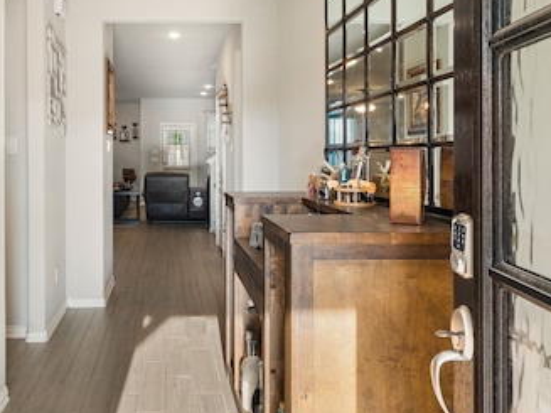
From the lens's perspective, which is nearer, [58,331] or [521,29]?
[521,29]

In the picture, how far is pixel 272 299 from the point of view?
168 cm

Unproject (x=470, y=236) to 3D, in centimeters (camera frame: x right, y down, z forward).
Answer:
(29, 4, 84)

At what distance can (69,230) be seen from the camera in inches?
139

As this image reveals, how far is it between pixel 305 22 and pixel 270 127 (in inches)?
38.1

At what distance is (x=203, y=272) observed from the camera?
4911mm

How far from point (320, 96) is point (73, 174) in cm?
201

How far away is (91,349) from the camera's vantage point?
2.92 metres

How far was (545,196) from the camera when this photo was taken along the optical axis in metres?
0.72

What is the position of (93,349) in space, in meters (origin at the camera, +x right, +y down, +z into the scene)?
(-1.15, 0.90, 2.92)

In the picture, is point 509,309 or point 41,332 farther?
point 41,332

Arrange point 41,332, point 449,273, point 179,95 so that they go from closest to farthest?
1. point 449,273
2. point 41,332
3. point 179,95

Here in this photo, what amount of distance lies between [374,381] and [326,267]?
1.14 feet

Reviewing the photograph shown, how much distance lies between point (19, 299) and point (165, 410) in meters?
1.43

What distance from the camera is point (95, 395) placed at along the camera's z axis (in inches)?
94.2

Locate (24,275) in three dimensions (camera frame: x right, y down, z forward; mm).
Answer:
(-1705, 479, 3021)

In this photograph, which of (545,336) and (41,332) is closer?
(545,336)

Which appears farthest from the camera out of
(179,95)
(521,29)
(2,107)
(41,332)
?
(179,95)

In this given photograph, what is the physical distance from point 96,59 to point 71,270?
5.52 ft

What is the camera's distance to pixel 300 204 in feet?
7.56

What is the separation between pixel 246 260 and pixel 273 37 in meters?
2.36

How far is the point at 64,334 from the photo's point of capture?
3104mm

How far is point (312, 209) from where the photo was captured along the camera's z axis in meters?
2.16
